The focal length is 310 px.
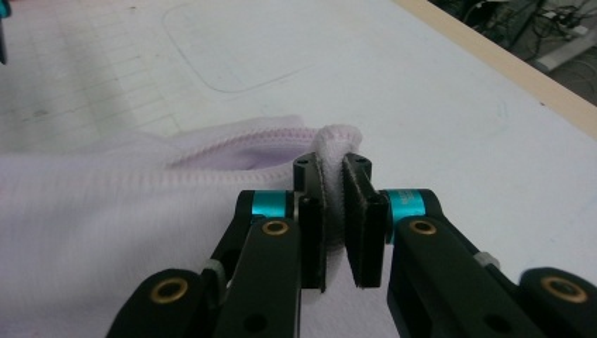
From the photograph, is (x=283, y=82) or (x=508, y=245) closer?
(x=508, y=245)

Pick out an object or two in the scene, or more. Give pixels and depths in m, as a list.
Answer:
- cloth (106,211): 0.154 m

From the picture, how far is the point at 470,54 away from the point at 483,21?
58.84 inches

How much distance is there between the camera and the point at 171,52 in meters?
0.263

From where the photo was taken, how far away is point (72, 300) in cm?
12.7

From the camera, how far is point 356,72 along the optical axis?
26.1cm

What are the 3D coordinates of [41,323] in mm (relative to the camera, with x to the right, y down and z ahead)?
(-103, 62, 123)

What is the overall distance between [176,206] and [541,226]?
21.5 cm

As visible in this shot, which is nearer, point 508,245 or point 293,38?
point 508,245

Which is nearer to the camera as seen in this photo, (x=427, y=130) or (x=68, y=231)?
(x=68, y=231)

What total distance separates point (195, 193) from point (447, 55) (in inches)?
10.09

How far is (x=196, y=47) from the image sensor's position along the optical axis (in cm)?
26.9

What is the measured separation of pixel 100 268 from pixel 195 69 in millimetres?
172

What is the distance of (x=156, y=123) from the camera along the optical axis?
21.7 cm

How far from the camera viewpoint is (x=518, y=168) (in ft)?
0.694

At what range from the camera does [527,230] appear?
0.184 metres

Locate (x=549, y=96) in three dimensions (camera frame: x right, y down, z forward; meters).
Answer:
(0.231, -0.066, 0.278)

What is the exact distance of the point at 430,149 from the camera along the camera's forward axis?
216mm
